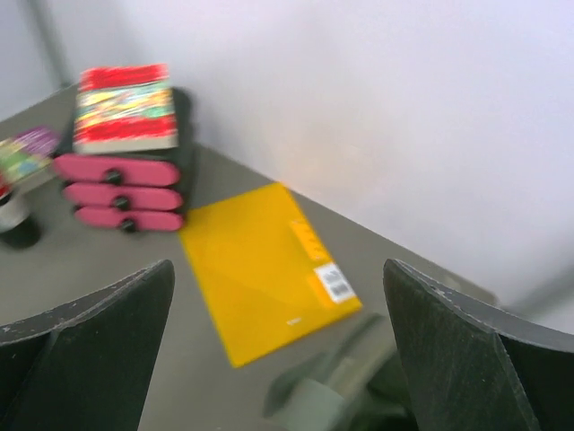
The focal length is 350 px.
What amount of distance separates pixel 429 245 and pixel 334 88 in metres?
0.36

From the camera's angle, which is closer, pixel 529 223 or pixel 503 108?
pixel 503 108

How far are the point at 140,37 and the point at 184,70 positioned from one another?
0.366 ft

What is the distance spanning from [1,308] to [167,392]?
0.29 metres

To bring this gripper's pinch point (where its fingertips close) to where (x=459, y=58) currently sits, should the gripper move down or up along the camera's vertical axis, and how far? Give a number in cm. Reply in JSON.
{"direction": "up", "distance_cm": 23.2}

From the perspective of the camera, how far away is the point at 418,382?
11.2cm

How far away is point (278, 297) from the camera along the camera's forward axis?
60.9cm

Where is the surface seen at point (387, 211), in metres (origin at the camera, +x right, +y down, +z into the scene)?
(0.198, -0.014, 0.691)

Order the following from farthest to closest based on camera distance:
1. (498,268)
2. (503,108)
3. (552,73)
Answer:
(498,268) → (503,108) → (552,73)

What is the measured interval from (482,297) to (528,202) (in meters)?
0.23

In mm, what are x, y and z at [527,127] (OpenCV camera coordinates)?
(329, -124, 475)

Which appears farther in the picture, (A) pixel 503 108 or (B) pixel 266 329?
(B) pixel 266 329

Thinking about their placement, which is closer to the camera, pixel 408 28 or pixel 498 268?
pixel 408 28

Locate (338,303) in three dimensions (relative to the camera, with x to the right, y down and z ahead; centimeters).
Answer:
(9.0, 14.7, 61.2)

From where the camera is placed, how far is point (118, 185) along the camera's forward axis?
537mm

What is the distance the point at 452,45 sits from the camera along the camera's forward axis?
45.5 centimetres

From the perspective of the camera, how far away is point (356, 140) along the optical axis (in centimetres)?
61.9

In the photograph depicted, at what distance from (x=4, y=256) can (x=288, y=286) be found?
1.587ft

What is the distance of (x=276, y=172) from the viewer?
770mm

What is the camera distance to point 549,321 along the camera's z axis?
1.980 ft

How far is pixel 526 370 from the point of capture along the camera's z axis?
6.2 centimetres

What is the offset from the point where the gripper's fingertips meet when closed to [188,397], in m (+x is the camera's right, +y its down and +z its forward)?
(-0.138, 0.237, 0.353)

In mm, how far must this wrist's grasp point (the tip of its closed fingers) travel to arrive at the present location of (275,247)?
522

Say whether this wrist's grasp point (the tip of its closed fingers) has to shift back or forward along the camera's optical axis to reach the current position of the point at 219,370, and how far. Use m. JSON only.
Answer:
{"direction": "forward", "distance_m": 0.381}

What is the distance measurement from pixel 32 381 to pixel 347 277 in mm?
623

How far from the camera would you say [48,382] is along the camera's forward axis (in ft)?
0.23

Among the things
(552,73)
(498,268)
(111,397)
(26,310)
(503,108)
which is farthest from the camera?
(498,268)
